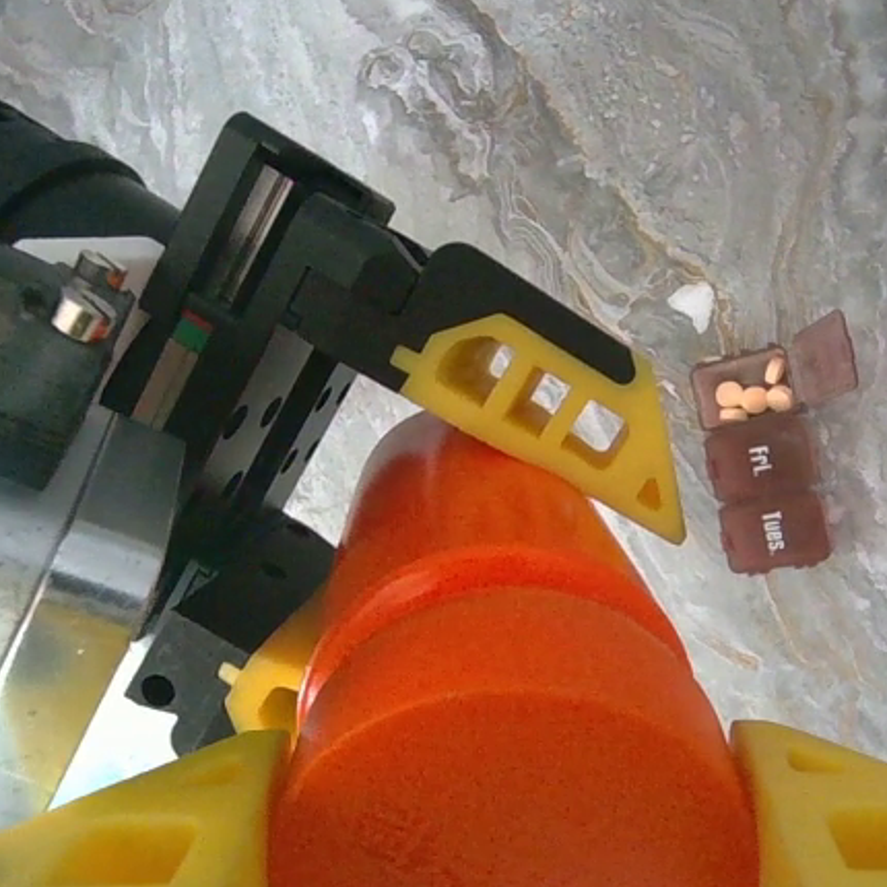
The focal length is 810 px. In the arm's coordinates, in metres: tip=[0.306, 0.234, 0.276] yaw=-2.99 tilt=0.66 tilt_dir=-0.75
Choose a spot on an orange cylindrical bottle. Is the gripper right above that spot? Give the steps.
Orange cylindrical bottle: at (510, 786)
Where the gripper would land: (506, 772)
Gap right in the picture ≈ 0.010 m
Gap up in the picture ≈ 0.006 m
Picture right, in the arm's axes = (cos(yaw), sin(yaw)) = (cos(-2.99), sin(-2.99)) = (-0.989, -0.151)
Picture up, in the arm's axes = (-sin(yaw), cos(yaw)) = (0.151, -0.989)
Move = gap right × picture right + gap up × picture up = 0.010 × (-0.989, -0.151) + 0.006 × (0.151, -0.989) = (-0.009, -0.007) m
Goal = tip + move = (0.306, 0.234) + (-0.009, -0.007) = (0.297, 0.227) m
Length of the move = √((-0.009)² + (-0.007)²) = 0.011 m
Lined up (within 0.02 m)? 0.011 < 0.02, so yes
